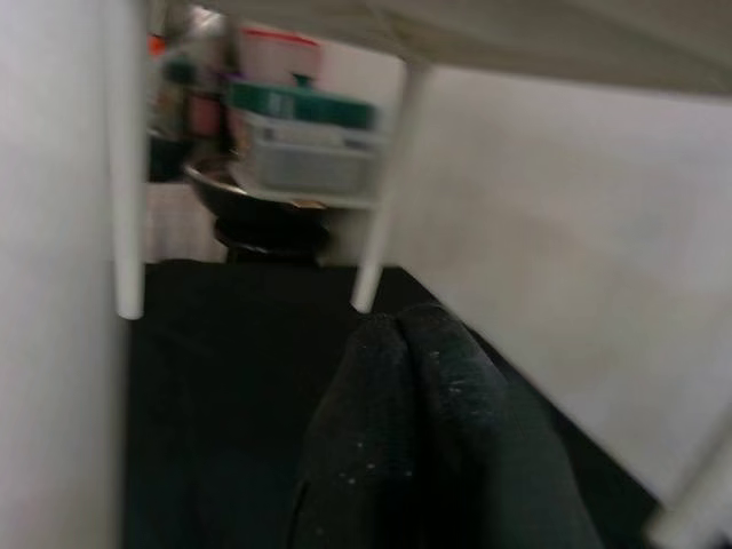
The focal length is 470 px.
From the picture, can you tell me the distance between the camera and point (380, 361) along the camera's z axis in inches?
2.82

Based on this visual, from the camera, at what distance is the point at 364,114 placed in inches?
33.94

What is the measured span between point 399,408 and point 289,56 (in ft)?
3.479

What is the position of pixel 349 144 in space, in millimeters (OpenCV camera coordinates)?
(-38, -233, 843)

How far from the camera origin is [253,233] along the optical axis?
856mm

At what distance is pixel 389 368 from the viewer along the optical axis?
0.070 meters

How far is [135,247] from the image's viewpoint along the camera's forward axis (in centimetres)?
50.0

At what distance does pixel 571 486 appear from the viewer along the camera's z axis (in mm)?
58

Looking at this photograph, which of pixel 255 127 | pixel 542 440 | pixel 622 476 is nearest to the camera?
pixel 542 440

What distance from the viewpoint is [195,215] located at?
0.947m

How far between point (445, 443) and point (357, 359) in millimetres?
20

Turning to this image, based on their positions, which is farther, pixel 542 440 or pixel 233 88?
pixel 233 88

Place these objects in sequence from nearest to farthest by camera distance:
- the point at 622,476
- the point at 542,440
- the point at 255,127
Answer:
1. the point at 542,440
2. the point at 622,476
3. the point at 255,127

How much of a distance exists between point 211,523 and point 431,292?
0.501 m

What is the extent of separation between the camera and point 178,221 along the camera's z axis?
0.954 m

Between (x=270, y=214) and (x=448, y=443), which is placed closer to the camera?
(x=448, y=443)

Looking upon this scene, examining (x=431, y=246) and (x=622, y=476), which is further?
(x=431, y=246)

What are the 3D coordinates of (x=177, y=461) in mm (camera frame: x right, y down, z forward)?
(-164, 160, 395)

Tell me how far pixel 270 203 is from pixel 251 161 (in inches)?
3.01

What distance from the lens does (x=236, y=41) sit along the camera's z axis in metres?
0.991

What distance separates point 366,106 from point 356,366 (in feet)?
2.812

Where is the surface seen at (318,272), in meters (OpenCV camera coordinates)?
(-0.092, -0.002, 0.831)

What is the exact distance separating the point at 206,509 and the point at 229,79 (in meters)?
0.718
